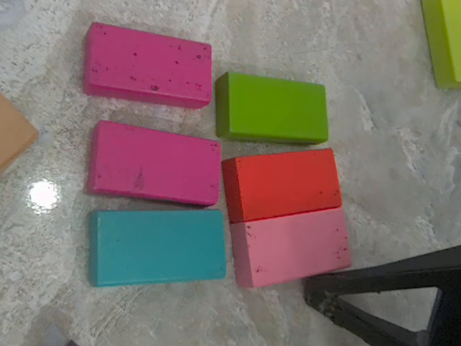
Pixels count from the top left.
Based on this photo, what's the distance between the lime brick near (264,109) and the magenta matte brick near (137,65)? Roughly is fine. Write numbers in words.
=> three inches
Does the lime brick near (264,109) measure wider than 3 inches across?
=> nope
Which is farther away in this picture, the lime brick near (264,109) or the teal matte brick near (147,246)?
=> the lime brick
